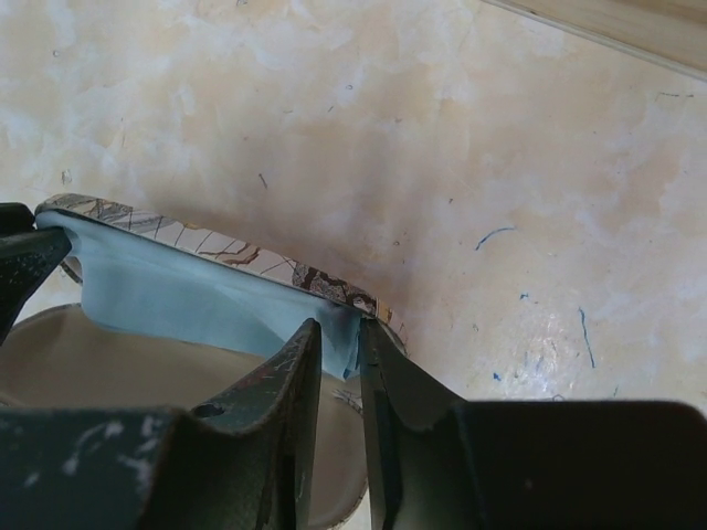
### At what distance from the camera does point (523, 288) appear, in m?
The depth of point (523, 288) is 0.177 m.

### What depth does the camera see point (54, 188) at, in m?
Seen from the camera, point (54, 188) lies at a depth of 0.216 m.

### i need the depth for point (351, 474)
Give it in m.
Seen from the camera, point (351, 474) lies at a depth of 0.156 m.

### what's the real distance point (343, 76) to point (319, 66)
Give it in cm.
Point (343, 76) and point (319, 66) sit about 1.2 cm from each other.

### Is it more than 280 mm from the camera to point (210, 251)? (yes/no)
no

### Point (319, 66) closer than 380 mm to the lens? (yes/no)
yes

